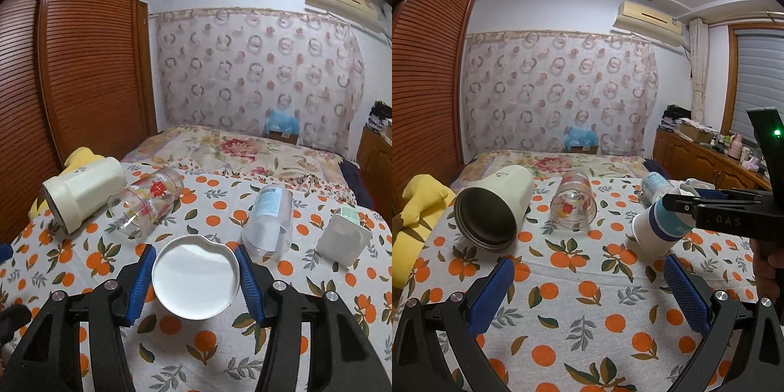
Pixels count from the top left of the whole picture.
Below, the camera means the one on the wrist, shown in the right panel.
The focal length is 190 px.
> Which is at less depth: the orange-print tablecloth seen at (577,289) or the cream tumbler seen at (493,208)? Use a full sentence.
Between the cream tumbler seen at (493,208) and the orange-print tablecloth seen at (577,289), the nearer to the camera turns out to be the orange-print tablecloth.
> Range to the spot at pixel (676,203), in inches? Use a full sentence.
From the lens, the spot at pixel (676,203) is about 6.9 in away.
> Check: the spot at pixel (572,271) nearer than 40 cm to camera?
Yes
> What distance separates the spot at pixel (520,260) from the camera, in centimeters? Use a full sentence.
From the viewpoint of this photo, the spot at pixel (520,260) is 20.9 cm away.
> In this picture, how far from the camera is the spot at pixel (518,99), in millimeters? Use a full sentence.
The estimated depth of the spot at pixel (518,99) from the camera is 1791 mm.
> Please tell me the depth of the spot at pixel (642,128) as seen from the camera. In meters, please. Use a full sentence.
In camera coordinates, the spot at pixel (642,128) has a depth of 2.159 m.
